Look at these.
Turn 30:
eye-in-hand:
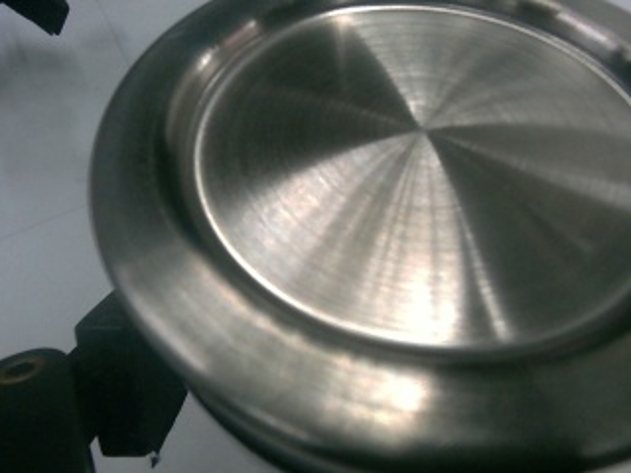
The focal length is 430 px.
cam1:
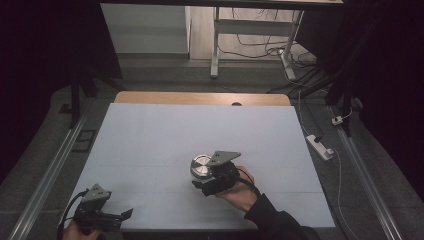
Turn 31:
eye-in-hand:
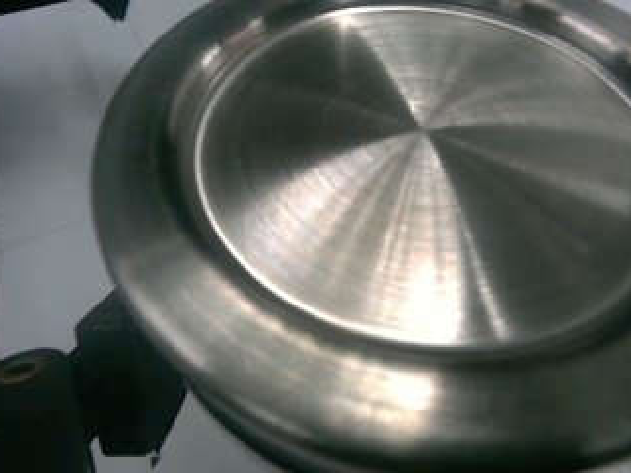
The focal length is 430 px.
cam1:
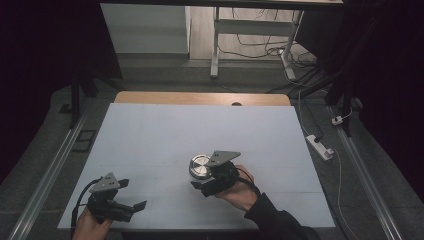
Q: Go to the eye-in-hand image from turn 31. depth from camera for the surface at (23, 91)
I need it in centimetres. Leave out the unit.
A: 30.1
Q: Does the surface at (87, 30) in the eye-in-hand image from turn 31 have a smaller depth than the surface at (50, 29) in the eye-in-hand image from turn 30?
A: No
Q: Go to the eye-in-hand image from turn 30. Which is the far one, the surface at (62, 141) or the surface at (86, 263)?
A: surface at (62, 141)
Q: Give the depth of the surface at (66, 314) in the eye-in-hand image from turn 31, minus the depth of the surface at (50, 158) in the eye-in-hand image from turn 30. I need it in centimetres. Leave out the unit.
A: -5.0
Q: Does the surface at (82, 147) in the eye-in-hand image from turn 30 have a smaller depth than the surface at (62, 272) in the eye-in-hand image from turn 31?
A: No
